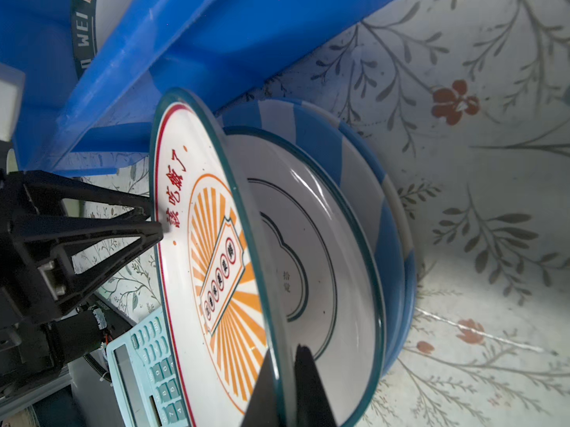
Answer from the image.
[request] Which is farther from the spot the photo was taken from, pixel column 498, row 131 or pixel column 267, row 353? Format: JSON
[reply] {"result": "pixel column 498, row 131"}
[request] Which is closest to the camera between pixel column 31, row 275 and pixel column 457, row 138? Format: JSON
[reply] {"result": "pixel column 457, row 138"}
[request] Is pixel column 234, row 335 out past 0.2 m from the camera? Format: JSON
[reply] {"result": false}
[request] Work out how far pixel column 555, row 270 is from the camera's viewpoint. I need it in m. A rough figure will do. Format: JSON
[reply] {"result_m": 0.11}
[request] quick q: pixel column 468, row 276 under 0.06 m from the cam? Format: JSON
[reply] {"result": false}
